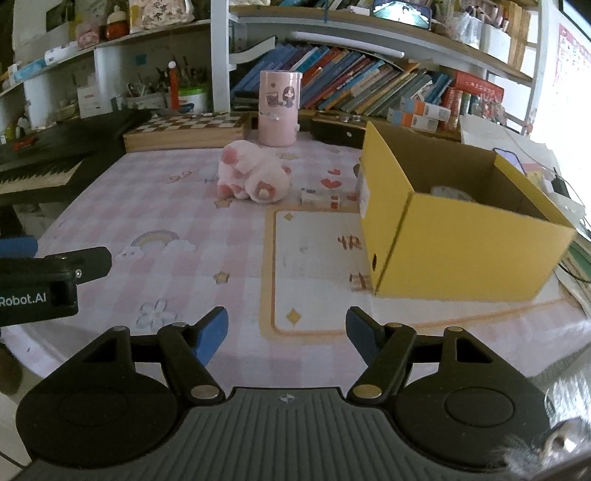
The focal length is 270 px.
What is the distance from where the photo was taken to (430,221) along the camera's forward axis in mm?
197

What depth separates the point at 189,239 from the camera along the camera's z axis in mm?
315

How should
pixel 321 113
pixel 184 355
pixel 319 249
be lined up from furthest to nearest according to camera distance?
pixel 321 113 > pixel 319 249 > pixel 184 355

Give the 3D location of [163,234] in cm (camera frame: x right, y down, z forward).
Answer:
(-15.3, -1.5, 32.2)

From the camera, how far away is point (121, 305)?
0.772ft

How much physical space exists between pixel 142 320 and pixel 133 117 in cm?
61.1

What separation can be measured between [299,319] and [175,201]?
0.259 m

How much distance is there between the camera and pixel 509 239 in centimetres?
19.5

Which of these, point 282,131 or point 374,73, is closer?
point 282,131

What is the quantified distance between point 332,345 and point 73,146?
2.422 feet

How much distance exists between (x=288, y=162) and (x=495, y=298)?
0.400 metres

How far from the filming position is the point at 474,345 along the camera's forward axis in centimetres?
6.9

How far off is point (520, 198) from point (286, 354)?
372 mm

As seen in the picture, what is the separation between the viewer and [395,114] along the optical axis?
0.649 meters

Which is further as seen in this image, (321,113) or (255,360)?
(321,113)

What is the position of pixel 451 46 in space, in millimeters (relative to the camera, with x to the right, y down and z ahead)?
(437, -525, 485)

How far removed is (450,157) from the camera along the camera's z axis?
13.79 inches

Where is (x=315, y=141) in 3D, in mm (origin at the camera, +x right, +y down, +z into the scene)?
(66, -238, 595)

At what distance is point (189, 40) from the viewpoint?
0.693m

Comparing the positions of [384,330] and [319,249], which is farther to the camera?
[319,249]

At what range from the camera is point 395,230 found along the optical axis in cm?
21.3

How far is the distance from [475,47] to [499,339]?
2.391ft

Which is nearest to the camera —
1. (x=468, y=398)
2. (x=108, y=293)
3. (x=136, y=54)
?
(x=468, y=398)
